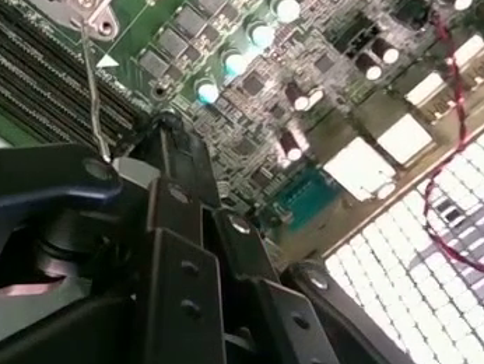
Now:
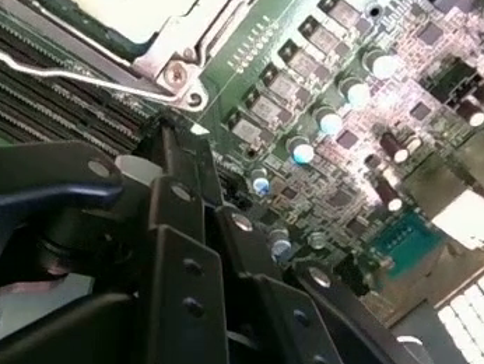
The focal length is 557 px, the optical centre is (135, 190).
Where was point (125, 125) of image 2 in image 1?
[36, 48]
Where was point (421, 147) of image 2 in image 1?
[323, 101]
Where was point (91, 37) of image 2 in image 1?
out of view
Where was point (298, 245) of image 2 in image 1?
hidden
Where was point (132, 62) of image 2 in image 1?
out of view
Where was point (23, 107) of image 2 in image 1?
out of view
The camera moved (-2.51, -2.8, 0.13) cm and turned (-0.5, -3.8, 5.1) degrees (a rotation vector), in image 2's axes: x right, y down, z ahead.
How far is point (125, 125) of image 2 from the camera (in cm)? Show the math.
Same point in image 1: (36, 48)
Lens distortion: small
With the camera's turn undone = (36, 48) rotated by (0.5, 3.8, -5.1) degrees = (61, 52)
Shift in y = 52 - 125 = -73 px
Pixels from centre = 52 - 190 = -138 px
Depth = (focal length · move down - pixels from centre · move ahead) / shift = (557 · (-2.8) - (-138) · 0.13) / (-73) = (-1559.6 - (-17.94)) / (-73) = -1541.66 / (-73) = 21.1 cm
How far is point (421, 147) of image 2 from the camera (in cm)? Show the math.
Same point in image 1: (323, 101)
Lens distortion: small
With the camera's turn undone = (323, 101) rotated by (0.5, 3.8, -5.1) degrees = (356, 75)
Shift in y = 75 - 147 = -72 px
Pixels from centre = 75 - 190 = -115 px
Depth = (focal length · move down - pixels from centre · move ahead) / shift = (557 · (-2.8) - (-115) · 0.13) / (-72) = (-1559.6 - (-14.95)) / (-72) = -1544.65 / (-72) = 21.5 cm
